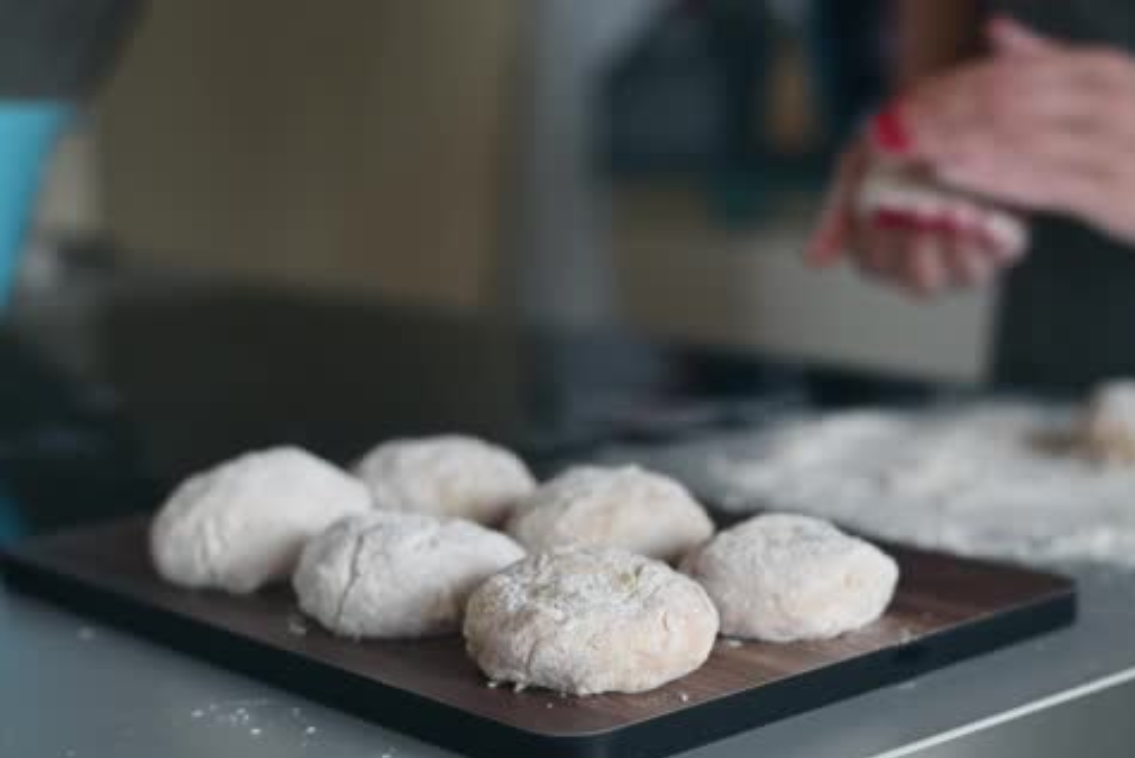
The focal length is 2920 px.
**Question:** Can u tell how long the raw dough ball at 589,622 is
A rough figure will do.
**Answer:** It measures roughly 3in.

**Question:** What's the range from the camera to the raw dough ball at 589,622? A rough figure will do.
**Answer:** Estimated at 34in.

